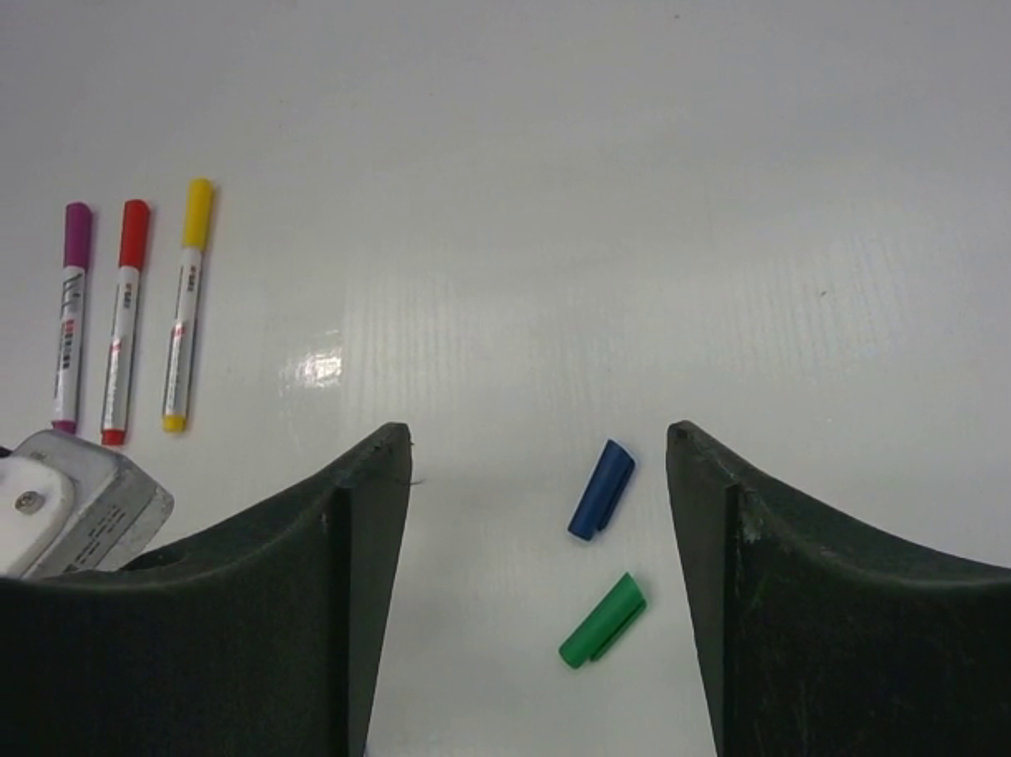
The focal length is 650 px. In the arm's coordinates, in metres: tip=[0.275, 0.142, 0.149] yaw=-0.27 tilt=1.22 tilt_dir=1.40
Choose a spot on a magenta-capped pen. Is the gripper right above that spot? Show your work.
Magenta-capped pen: pixel (78, 216)
Spot straight below the gripper: (626, 501)
Gap right in the image ≈ -0.314 m
Gap up in the image ≈ 0.172 m
Image right, in the arm's axes = (cos(yaw), sin(yaw)) = (cos(-0.27), sin(-0.27)) = (0.964, -0.267)
Image up, in the arm's axes = (-sin(yaw), cos(yaw)) = (0.267, 0.964)
Move = gap right × image right + gap up × image up = -0.314 × (0.964, -0.267) + 0.172 × (0.267, 0.964) = (-0.257, 0.250) m
New position = tip + move = (0.275, 0.142) + (-0.257, 0.250) = (0.018, 0.392) m
Length of the move = √((-0.257)² + 0.250²) = 0.359 m
Lined up (within 0.02 m)? 0.359 ≥ 0.02, so no
